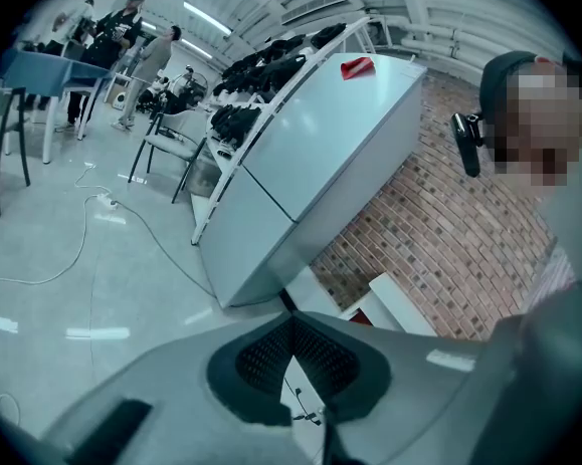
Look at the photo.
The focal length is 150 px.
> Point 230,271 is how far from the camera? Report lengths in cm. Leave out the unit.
72.8
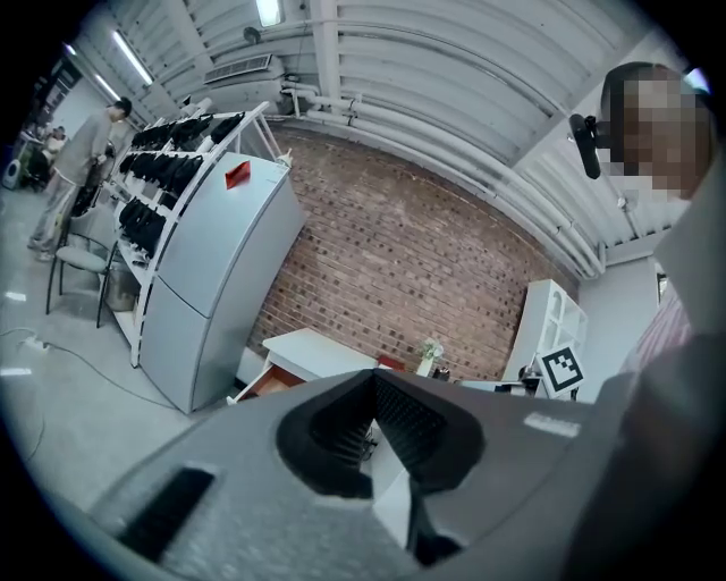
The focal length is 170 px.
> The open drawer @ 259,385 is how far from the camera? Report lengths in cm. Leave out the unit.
63.4
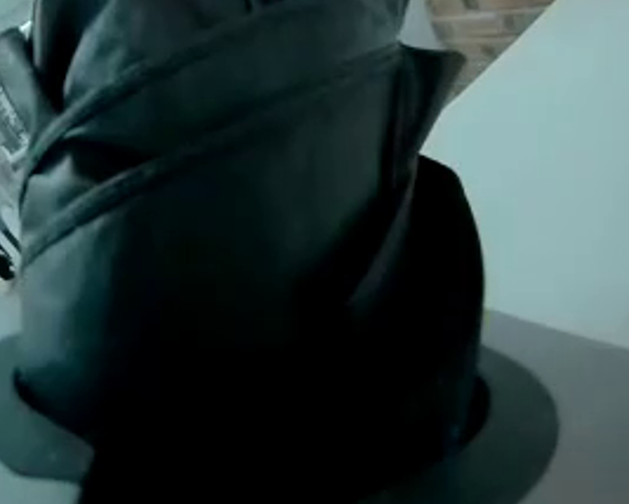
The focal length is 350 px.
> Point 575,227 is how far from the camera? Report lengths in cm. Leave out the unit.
18.2
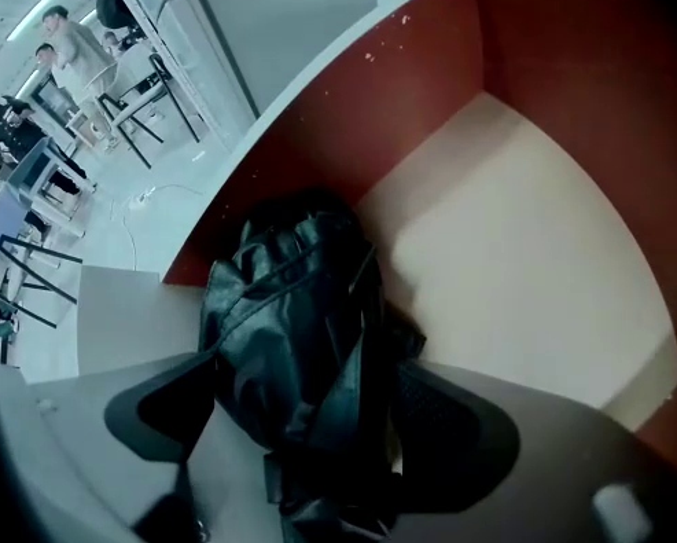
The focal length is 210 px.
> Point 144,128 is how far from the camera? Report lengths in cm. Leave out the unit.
96.1
